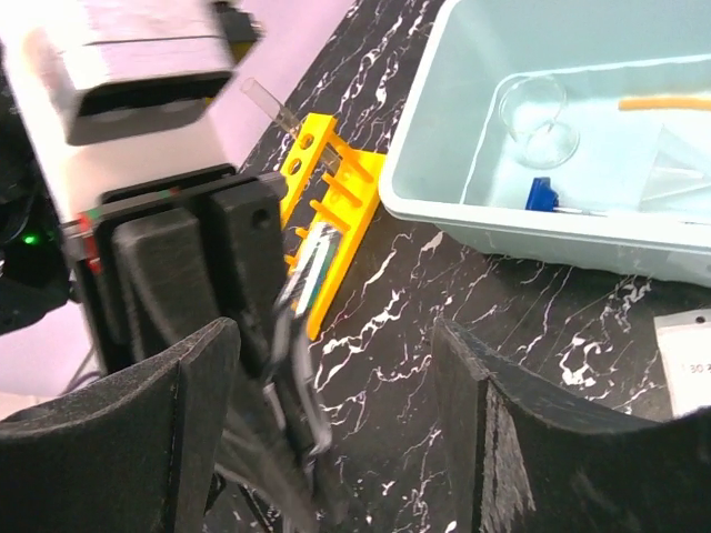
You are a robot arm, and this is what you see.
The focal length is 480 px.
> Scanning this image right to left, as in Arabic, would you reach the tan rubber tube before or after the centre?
Before
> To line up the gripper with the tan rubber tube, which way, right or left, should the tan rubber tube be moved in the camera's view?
Left
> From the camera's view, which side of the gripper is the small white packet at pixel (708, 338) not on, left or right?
Left
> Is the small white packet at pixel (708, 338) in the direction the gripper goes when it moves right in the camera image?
Yes
